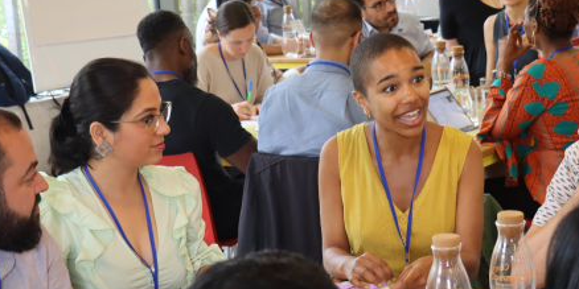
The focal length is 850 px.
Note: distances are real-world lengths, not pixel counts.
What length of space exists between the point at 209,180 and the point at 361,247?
1.36 metres

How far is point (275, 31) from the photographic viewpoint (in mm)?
7631

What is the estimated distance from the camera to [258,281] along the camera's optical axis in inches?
34.7

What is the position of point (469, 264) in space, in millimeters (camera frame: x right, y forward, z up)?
(522, 2431, -349)

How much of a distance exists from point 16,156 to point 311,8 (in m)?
8.45

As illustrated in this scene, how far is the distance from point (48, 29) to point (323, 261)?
13.3 feet

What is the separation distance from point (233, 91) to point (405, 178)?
9.95ft

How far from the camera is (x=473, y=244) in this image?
8.15ft

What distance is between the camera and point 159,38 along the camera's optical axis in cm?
401

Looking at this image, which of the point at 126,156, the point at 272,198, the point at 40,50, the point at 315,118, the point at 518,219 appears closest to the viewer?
the point at 518,219

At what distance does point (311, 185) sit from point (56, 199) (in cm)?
91

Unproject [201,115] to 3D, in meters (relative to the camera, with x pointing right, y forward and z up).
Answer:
(-0.38, 3.68, 0.13)

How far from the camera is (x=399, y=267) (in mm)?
2530

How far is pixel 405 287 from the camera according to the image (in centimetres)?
208

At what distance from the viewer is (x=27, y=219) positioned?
1.92 metres

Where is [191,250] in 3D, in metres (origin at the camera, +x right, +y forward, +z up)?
(-0.28, 2.47, -0.31)

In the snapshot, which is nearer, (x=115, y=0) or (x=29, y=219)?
(x=29, y=219)

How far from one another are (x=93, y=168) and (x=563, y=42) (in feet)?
7.26

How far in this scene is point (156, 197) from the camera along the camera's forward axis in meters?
2.43

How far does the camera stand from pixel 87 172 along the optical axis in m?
2.42

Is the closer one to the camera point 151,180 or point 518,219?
point 518,219

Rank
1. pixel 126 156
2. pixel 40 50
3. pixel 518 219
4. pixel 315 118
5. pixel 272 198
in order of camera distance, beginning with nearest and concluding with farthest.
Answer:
pixel 518 219 → pixel 126 156 → pixel 272 198 → pixel 315 118 → pixel 40 50

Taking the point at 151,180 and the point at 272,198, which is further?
the point at 272,198
